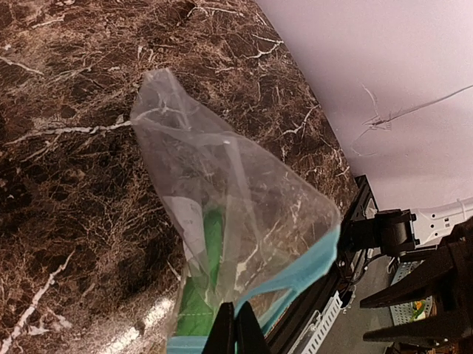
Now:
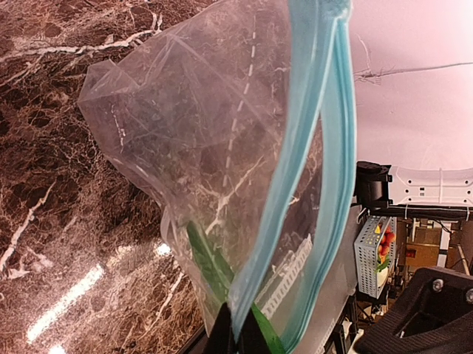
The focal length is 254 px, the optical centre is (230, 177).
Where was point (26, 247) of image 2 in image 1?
[47, 308]
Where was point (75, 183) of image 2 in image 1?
[93, 253]
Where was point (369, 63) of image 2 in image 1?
[377, 109]
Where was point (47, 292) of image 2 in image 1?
[65, 350]
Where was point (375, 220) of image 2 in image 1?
[407, 267]
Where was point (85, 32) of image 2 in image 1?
[97, 113]
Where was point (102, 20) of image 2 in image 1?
[112, 101]
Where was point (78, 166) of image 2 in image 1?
[96, 237]
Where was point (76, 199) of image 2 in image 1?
[94, 267]
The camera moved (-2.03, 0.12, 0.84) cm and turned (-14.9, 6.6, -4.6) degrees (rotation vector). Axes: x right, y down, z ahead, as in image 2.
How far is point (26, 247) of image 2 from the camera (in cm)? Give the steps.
In image 1: (47, 308)
Lens distortion: too large to triangulate
Depth ≈ 15.7 cm
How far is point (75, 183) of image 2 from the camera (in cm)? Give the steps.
In image 1: (93, 253)
Lens distortion: too large to triangulate
Depth ≈ 19.1 cm
